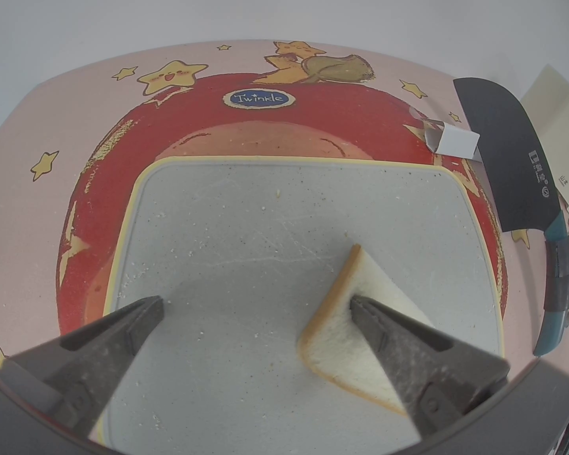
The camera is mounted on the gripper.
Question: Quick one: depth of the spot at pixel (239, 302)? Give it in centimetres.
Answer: Around 10.0 cm.

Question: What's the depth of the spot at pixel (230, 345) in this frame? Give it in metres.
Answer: Around 0.092 m.

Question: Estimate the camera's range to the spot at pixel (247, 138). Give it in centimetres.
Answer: Around 14.6 cm.

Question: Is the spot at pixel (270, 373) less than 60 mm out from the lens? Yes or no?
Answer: No.

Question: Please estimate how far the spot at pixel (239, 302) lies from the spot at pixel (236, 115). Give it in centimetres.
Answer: Around 14.5 cm.

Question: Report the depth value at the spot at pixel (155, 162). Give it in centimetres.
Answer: Around 12.8 cm.

